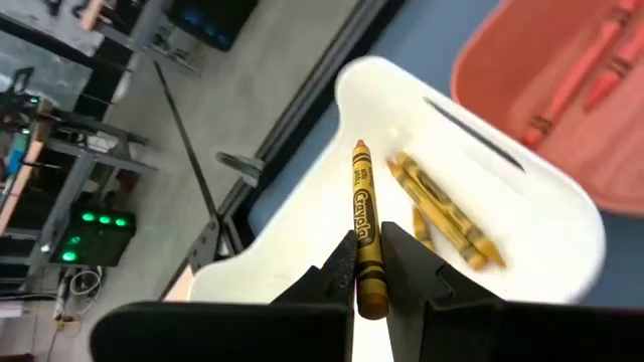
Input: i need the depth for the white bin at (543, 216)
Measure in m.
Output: 0.162 meters.
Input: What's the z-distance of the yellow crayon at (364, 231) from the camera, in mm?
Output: 97 millimeters.
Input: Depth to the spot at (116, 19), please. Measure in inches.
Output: 90.0 inches.
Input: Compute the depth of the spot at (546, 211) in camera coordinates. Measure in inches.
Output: 6.3 inches.
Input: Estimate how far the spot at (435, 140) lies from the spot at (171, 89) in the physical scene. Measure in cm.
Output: 327.6 centimeters.
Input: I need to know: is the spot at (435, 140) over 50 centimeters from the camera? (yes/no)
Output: No.
